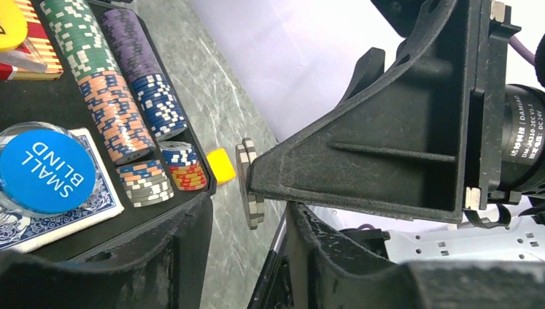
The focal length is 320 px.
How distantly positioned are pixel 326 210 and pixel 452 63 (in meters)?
0.542

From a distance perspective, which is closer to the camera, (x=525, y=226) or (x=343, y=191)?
(x=343, y=191)

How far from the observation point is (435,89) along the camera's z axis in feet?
0.447

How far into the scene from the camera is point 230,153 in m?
0.466

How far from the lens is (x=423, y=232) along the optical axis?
15.54 inches

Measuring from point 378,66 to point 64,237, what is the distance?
21.5 cm

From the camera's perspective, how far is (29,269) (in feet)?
0.110

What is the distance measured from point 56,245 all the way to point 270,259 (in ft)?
1.010

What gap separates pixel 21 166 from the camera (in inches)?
6.35

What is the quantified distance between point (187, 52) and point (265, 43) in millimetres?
173

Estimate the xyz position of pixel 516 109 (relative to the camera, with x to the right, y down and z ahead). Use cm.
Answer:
(11.3, -2.1, 14.9)

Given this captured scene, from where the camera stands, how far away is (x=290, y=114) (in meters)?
0.641

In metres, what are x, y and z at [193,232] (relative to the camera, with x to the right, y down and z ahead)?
(-0.025, 0.025, 0.099)

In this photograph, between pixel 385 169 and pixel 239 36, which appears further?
pixel 239 36

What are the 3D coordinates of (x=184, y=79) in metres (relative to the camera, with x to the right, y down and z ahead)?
(-0.123, -0.106, 0.442)

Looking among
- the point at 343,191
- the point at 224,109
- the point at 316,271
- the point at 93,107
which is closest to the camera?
the point at 316,271

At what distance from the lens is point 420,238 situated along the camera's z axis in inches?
15.19

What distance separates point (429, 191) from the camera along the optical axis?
0.130 m

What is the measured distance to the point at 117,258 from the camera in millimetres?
72

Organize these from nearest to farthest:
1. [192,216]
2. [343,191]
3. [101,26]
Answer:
[192,216], [343,191], [101,26]

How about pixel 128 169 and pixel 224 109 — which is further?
pixel 224 109

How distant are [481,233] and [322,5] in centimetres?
41.4

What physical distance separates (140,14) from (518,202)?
0.445m
